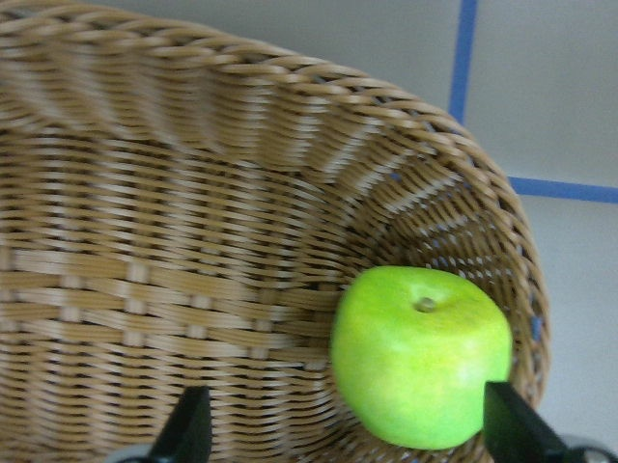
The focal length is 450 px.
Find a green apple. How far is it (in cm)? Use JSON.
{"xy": [417, 323], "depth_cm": 19.5}
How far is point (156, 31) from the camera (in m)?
0.166
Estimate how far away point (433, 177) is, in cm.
21.2
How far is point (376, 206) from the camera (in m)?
0.247
